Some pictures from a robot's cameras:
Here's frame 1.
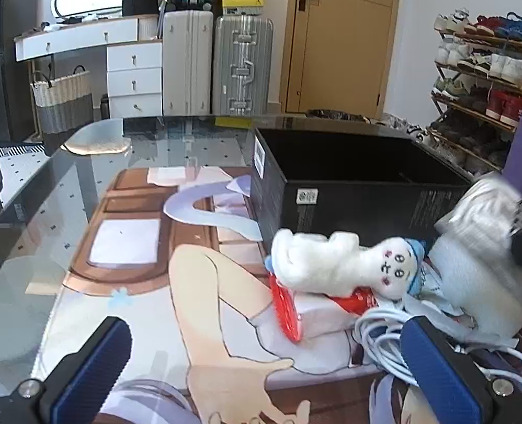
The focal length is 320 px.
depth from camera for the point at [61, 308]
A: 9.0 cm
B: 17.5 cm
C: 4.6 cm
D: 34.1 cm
B
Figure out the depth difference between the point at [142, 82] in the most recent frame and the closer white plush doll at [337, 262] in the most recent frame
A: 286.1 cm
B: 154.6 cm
B
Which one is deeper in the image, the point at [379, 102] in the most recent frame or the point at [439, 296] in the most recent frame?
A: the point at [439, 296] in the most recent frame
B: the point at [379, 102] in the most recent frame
B
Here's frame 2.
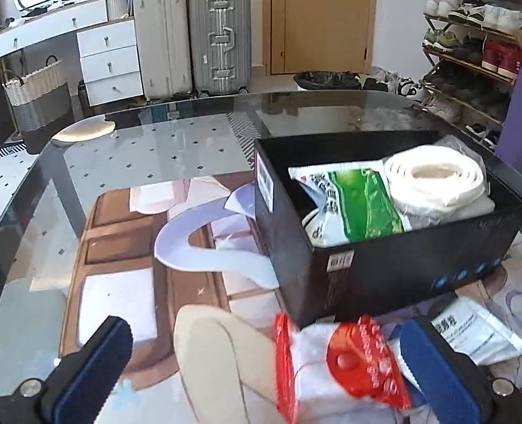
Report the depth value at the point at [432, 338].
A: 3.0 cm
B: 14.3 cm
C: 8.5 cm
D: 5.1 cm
C
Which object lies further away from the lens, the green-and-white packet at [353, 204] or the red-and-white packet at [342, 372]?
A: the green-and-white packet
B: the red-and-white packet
A
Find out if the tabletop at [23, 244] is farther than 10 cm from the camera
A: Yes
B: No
A
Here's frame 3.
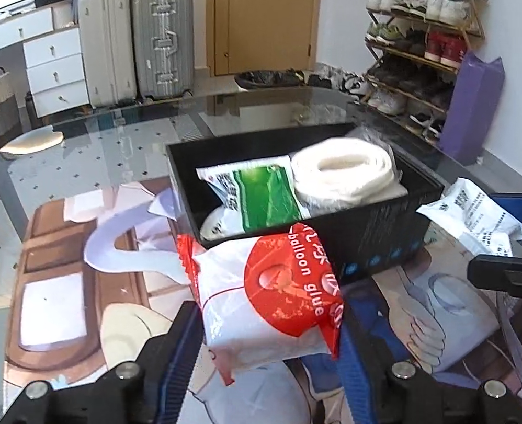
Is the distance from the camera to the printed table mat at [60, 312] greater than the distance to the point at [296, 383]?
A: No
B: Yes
B
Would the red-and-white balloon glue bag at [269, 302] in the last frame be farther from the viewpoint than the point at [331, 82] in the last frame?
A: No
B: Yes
A
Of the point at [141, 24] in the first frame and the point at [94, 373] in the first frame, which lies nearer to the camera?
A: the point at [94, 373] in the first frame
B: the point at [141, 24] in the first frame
A
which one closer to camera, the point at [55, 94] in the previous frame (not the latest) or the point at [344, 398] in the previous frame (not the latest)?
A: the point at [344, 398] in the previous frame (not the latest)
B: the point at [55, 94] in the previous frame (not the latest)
A
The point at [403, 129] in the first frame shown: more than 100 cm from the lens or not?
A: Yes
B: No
A
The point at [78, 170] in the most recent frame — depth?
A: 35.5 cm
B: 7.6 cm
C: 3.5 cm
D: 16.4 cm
A
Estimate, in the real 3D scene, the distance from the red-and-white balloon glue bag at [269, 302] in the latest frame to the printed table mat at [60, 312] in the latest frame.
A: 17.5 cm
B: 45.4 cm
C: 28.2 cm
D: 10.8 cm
A
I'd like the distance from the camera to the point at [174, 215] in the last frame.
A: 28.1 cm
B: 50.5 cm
A
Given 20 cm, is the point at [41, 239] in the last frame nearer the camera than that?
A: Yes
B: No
B
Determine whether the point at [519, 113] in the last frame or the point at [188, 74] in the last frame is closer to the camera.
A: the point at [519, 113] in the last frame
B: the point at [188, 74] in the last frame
A
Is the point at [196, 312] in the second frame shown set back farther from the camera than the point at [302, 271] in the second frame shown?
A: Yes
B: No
A
